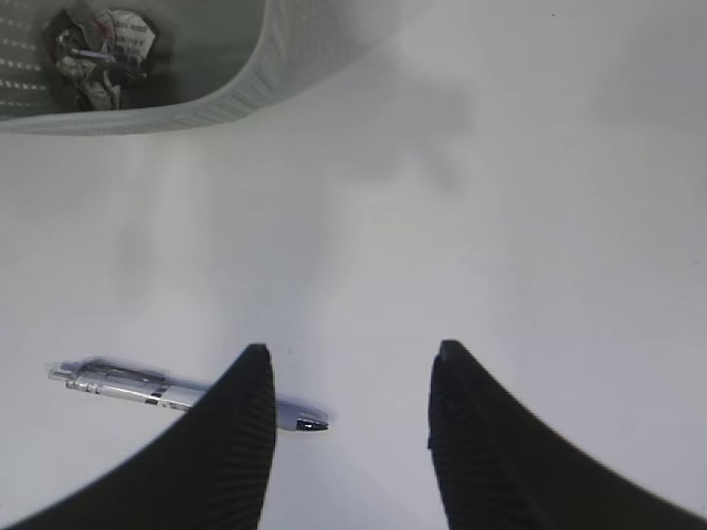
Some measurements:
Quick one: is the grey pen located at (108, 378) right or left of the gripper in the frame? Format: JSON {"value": "left"}
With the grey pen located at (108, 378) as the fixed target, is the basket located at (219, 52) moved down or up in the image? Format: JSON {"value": "down"}
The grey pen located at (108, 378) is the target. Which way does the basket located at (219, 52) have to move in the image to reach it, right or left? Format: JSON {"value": "left"}
